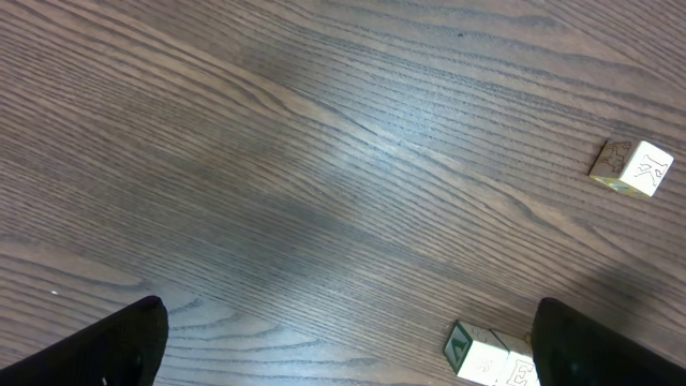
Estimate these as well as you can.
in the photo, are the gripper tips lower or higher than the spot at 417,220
Lower

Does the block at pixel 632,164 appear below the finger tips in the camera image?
No

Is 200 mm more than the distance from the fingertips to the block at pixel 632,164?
No

